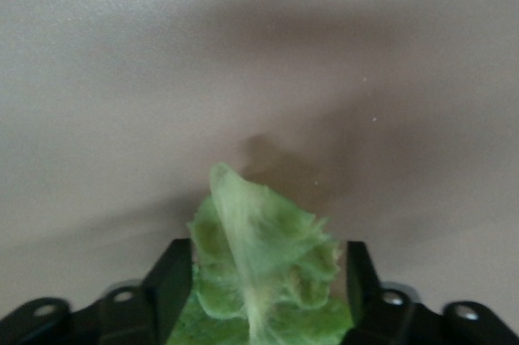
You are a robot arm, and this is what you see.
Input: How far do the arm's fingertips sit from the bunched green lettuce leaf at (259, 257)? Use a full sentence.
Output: The gap between the jaw tips and the bunched green lettuce leaf at (259, 257) is about 2.6cm.
